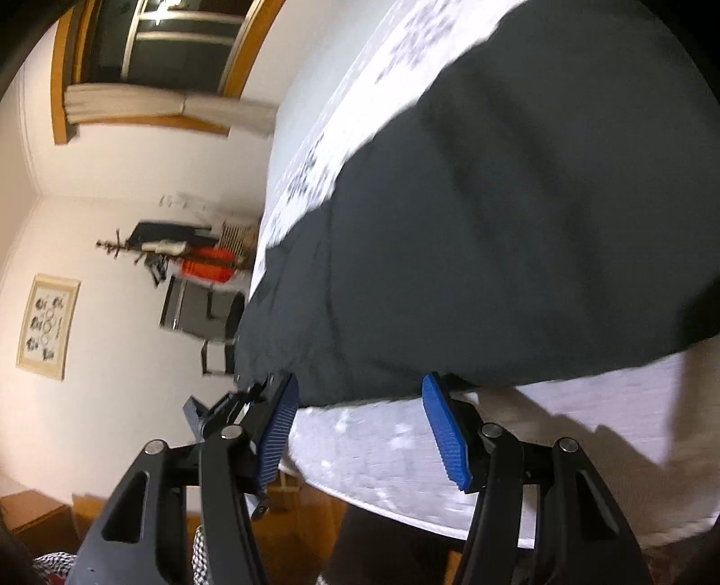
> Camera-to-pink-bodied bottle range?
I'd need a view that shows the pink-bodied bottle, and this one doesn't.
> Locate a coat rack with one point.
x=180, y=257
> What's the depth to the spot at x=485, y=298?
From the lens, the spot at x=485, y=298 is about 0.12 m away.
